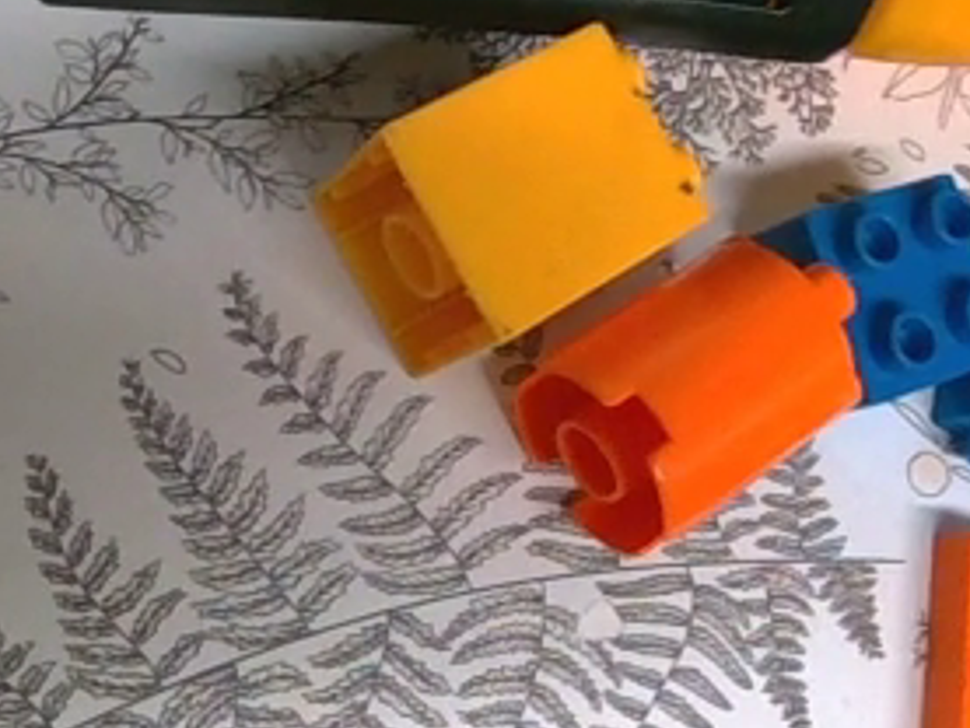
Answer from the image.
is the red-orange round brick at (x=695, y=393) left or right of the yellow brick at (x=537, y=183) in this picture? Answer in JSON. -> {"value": "right"}
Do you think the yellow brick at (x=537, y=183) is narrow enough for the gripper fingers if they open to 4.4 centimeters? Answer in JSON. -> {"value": true}
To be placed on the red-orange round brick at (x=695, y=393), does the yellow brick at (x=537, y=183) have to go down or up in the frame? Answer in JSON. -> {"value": "down"}
